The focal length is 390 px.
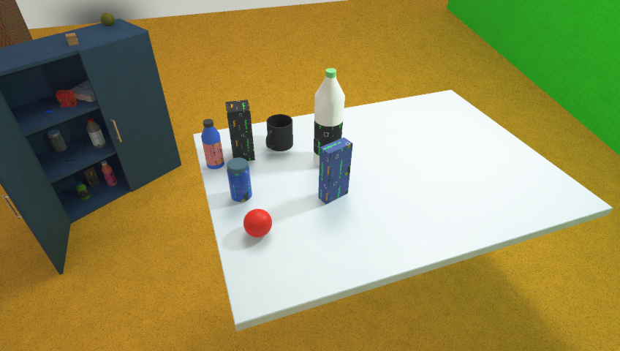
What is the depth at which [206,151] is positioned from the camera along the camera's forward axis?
118.6 centimetres

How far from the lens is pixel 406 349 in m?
1.591

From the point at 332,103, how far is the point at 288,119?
0.257 meters

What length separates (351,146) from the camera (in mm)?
1035

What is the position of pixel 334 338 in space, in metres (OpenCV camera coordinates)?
(0.103, 0.688, 1.623)

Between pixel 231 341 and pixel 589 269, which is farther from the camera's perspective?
pixel 589 269

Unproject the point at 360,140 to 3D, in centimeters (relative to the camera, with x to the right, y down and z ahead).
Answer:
(17.7, -12.6, 136.6)

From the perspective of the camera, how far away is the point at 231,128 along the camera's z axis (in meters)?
1.173

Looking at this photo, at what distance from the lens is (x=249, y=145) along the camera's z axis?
1227mm

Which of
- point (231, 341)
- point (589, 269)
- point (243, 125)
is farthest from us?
point (589, 269)

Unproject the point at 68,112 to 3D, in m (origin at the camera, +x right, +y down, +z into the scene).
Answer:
(-1.188, -0.311, 1.896)

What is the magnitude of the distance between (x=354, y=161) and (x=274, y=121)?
0.307m

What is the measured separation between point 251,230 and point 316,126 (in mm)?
386

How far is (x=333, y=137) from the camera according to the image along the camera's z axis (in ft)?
3.841

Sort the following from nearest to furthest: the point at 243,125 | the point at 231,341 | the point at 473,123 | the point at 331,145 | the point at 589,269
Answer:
the point at 331,145
the point at 243,125
the point at 473,123
the point at 231,341
the point at 589,269

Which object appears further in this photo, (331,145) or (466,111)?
(466,111)

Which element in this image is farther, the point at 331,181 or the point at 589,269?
the point at 589,269

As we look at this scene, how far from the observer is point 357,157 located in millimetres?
1285

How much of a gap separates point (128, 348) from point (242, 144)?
1.033m

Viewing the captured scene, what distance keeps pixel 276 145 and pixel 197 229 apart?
102.1 centimetres

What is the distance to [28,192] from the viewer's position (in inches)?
66.00

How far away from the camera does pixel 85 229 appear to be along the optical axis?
2080 millimetres

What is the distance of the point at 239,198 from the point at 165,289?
96.7cm
